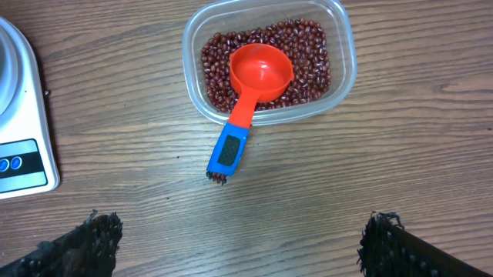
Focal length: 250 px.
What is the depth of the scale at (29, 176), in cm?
28.9
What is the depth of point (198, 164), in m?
0.304
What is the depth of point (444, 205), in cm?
30.8
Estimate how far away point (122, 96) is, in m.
0.303
